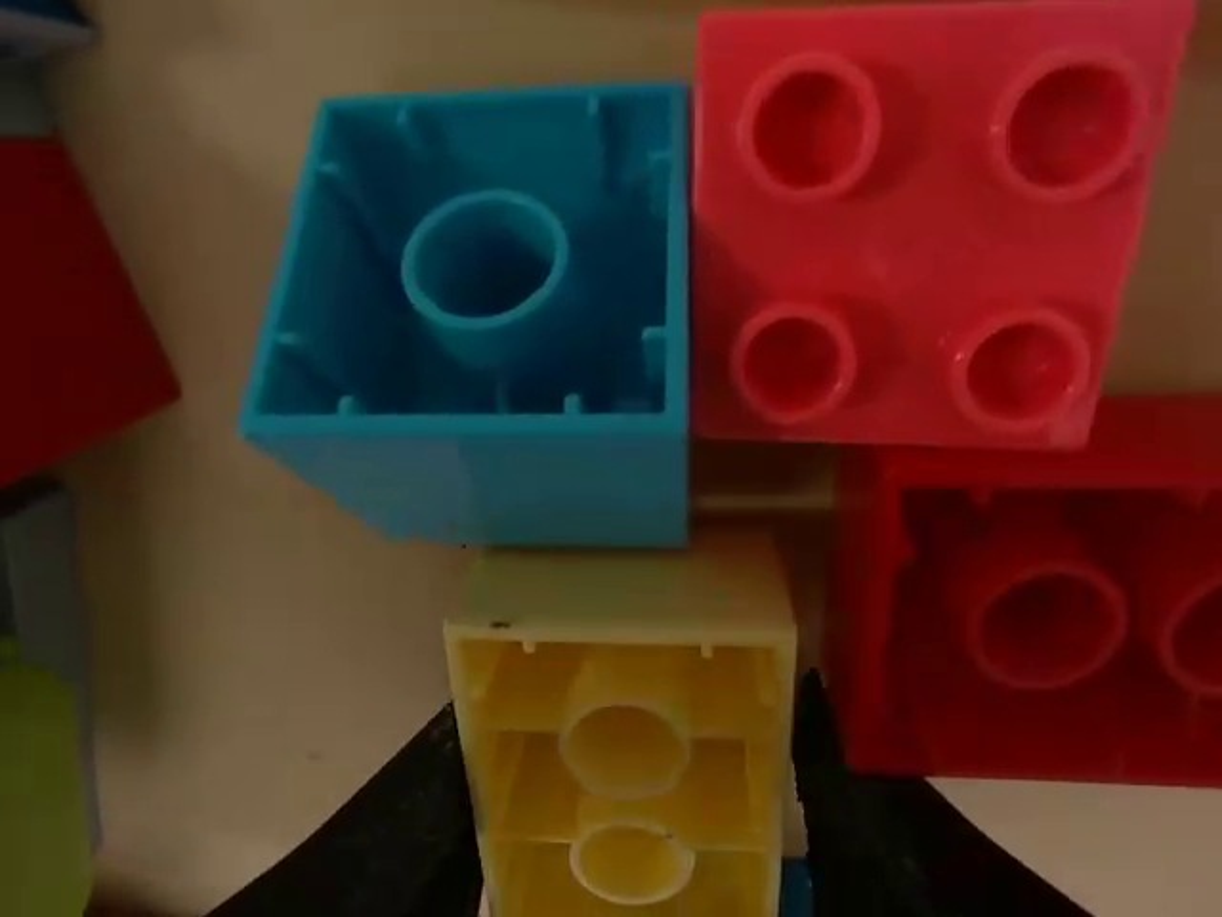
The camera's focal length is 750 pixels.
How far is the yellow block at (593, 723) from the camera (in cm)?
7.3
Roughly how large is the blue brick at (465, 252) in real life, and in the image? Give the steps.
Actual size ≈ 4.1 cm
Endpoints: (465, 94), (465, 541)
Size in pixels = 541 - 94 = 447 px
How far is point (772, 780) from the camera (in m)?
0.07
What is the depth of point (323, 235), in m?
0.06
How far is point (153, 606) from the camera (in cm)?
10.2
